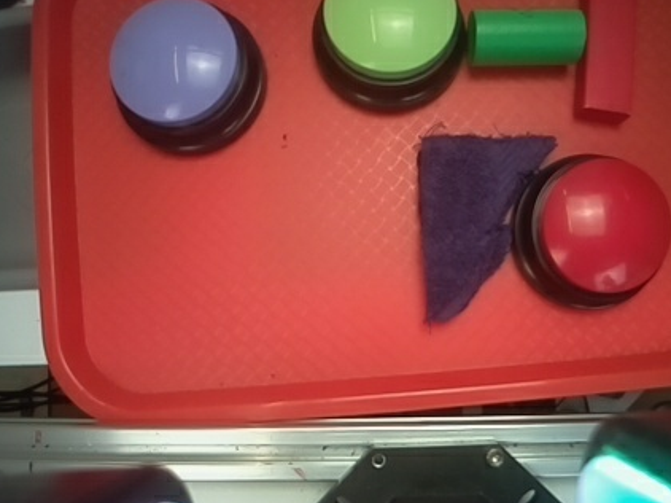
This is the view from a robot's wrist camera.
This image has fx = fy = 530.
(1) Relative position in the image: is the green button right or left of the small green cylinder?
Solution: left
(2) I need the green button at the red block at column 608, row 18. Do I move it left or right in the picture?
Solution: right
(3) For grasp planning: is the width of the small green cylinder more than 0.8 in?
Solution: yes
